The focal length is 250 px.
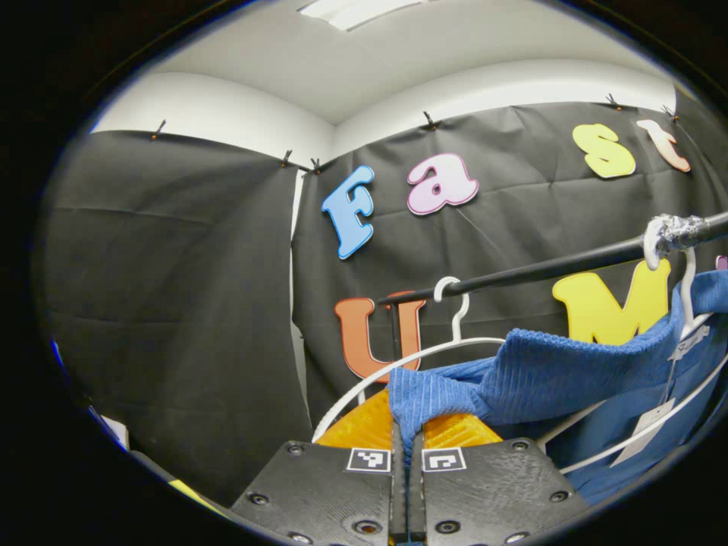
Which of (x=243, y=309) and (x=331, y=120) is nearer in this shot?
(x=243, y=309)

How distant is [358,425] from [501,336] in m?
0.480

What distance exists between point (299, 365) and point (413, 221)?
25.76 inches

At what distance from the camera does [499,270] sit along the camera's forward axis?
487 mm

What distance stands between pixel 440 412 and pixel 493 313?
1.516ft

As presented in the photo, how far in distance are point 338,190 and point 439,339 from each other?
659mm

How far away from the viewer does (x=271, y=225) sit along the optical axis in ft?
2.725

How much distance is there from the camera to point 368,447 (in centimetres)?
7.2

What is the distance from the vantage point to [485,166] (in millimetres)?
552

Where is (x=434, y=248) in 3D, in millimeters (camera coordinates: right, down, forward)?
(178, -73, 600)

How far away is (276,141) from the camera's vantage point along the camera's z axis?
129.6cm

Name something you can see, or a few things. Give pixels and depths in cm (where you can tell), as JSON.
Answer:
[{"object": "blue ribbed garment", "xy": [553, 371], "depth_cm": 8.6}, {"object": "paper tag", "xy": [644, 425]}, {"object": "black rail", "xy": [569, 265], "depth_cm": 12.9}, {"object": "white hanger", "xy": [690, 303]}]

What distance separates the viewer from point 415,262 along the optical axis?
0.622m

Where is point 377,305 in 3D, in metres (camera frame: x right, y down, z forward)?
(0.036, 0.105, 0.672)

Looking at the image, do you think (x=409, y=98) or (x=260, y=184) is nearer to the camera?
(x=260, y=184)

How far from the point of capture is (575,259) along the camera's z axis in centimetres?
12.4

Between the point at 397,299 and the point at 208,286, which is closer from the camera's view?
the point at 397,299

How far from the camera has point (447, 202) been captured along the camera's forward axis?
59.8cm
